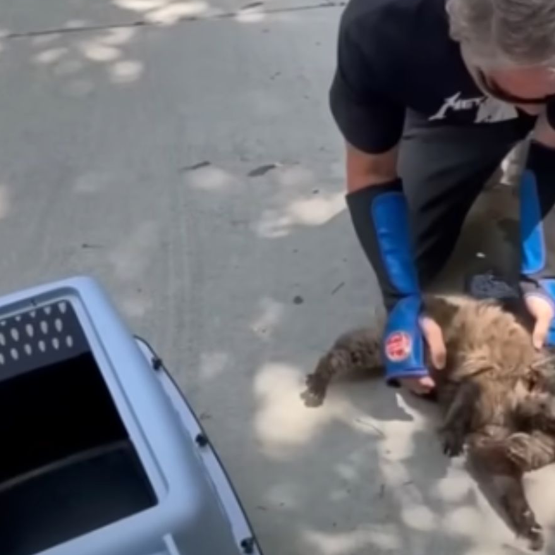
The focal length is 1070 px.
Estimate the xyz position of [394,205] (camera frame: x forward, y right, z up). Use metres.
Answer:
(2.20, 0.24, 0.15)

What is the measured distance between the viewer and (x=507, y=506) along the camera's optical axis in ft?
6.51

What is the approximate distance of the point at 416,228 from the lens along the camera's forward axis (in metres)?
2.51

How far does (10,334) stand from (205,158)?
129 centimetres

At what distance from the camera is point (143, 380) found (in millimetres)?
1800

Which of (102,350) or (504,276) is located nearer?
(102,350)

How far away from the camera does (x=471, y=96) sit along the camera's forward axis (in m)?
2.19

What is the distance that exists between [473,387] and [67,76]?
83.4 inches

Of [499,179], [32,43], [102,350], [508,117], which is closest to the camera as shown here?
[102,350]

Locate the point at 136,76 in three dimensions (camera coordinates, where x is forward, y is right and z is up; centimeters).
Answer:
(363, -48, 69)

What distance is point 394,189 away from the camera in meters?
2.22

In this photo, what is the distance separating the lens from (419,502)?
2046mm

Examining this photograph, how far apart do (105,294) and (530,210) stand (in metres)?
0.92

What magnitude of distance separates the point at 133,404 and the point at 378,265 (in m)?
0.68

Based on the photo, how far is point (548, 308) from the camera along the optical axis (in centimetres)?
221

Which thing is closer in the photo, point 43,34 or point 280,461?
point 280,461

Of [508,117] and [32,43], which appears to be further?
[32,43]

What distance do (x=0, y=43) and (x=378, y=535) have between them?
8.65 feet

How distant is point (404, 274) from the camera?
2.19m

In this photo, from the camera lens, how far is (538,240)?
227 cm

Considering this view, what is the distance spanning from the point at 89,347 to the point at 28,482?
0.29 meters

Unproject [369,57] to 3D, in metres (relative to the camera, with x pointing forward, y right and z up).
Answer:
(2.07, 0.18, 0.43)

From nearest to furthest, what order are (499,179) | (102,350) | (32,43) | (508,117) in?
(102,350), (508,117), (499,179), (32,43)
